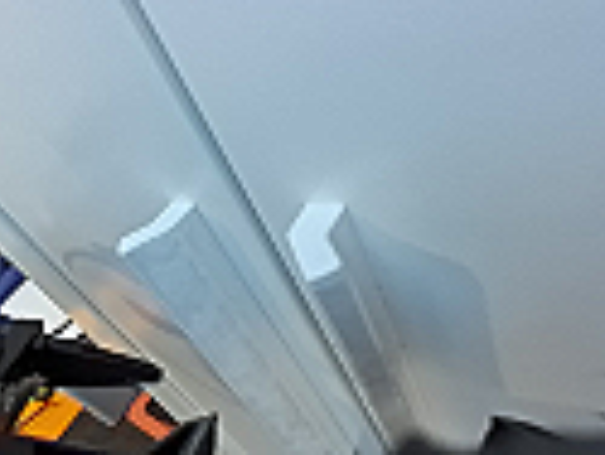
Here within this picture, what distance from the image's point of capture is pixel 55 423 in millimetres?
1550

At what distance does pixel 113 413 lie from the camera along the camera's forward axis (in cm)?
142.4

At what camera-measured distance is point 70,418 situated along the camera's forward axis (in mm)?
1551

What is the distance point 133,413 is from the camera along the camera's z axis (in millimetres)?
1443
